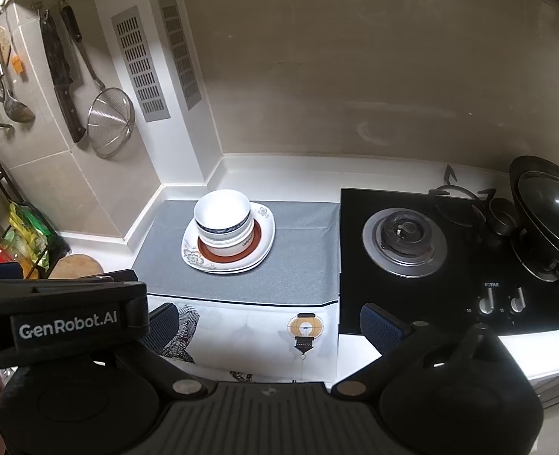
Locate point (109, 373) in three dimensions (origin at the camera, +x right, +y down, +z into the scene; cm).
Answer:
(-4.2, 3.6, 5.3)

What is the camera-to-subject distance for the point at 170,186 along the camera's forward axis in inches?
31.20

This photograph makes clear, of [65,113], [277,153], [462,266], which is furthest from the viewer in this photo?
[277,153]

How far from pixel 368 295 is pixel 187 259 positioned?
39.3cm

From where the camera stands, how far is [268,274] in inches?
23.35

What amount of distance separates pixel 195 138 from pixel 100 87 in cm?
29.4

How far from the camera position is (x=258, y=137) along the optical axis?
2.640 ft

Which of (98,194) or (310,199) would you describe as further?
(310,199)

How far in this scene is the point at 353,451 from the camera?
0.037 meters

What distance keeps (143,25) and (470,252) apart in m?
0.921

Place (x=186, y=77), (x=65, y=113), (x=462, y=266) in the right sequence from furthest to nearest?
(x=186, y=77) → (x=462, y=266) → (x=65, y=113)

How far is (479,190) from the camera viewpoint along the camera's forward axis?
69.8 centimetres

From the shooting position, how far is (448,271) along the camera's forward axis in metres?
0.542

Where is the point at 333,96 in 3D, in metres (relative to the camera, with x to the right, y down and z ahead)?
(0.142, -0.341, 0.670)

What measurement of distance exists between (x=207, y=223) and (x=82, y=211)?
358mm

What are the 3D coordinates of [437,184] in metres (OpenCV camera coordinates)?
(0.474, -0.133, 0.746)

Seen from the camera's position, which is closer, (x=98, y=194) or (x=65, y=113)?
(x=65, y=113)

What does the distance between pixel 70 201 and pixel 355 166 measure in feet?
2.606

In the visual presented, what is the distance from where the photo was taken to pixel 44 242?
0.632m

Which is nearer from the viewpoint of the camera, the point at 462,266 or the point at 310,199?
the point at 462,266

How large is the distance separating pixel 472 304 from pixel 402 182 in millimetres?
409

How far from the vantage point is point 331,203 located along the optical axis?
0.722 m

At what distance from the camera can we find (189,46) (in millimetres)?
595
